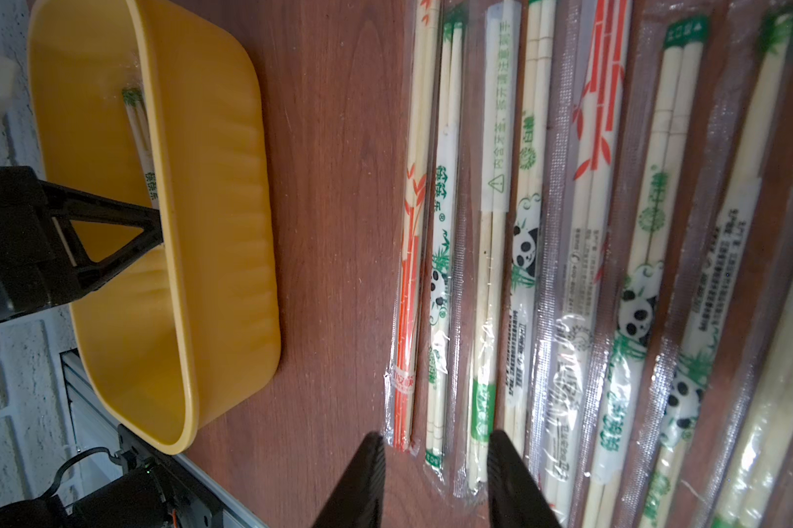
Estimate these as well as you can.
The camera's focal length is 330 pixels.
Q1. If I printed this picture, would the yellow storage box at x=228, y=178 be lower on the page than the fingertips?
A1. No.

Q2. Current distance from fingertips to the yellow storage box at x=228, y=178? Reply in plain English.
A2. The yellow storage box at x=228, y=178 is 6.7 inches away.

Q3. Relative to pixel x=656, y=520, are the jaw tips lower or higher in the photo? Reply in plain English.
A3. In the photo, the jaw tips appear higher than pixel x=656, y=520.

